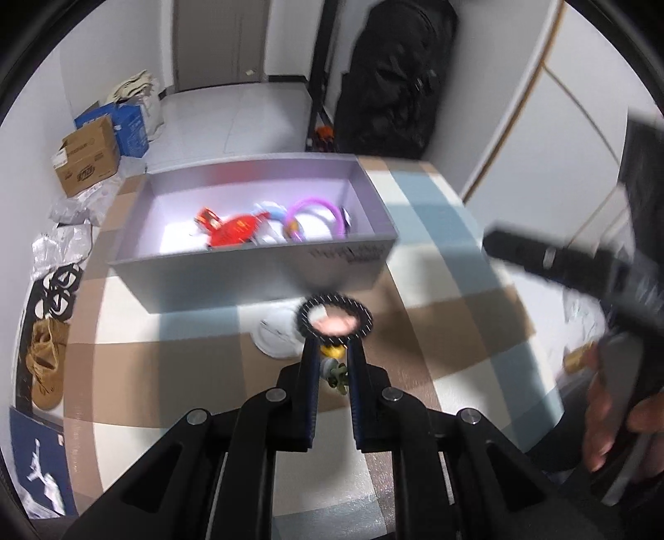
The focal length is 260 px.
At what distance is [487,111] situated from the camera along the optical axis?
0.300 m

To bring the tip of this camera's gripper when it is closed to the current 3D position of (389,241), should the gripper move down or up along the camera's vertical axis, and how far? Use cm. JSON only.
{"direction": "up", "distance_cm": 6.1}

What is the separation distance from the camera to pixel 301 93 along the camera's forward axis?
160.2 centimetres

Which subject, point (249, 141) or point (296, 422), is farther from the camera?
point (249, 141)

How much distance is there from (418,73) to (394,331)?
43.3 cm

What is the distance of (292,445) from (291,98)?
203.3 centimetres

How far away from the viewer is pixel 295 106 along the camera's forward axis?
1.418m

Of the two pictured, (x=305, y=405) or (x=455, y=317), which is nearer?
(x=305, y=405)

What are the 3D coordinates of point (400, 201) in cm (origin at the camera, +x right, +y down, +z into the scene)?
(8.0, -9.3, 27.6)

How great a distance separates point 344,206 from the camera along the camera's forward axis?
0.777 feet

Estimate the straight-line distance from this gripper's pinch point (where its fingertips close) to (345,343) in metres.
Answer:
0.023

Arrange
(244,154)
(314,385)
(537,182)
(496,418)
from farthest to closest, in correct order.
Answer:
(244,154)
(537,182)
(496,418)
(314,385)

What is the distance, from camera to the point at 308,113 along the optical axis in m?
1.354

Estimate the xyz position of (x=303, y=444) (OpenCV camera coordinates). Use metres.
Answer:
(-0.008, 0.045, 0.062)

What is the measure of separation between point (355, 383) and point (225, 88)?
95.38 inches

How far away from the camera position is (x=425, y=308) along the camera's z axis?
0.663 feet

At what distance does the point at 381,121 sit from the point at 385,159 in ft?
0.560

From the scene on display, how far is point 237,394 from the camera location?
14.3 centimetres

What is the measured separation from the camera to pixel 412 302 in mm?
203

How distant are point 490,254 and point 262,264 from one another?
4.89 inches

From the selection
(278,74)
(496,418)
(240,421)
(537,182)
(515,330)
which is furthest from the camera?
(278,74)

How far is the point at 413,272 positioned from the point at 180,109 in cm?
198.5

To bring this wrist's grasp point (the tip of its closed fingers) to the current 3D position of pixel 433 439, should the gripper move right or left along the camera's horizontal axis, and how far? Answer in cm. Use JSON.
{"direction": "right", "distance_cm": 2.7}

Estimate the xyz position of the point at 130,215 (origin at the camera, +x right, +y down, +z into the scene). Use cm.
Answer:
(-13.9, -4.7, 13.2)

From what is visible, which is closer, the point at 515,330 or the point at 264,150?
the point at 515,330

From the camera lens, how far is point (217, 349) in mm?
157

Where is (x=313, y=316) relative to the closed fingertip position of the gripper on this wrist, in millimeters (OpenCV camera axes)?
(-12, -11, 49)
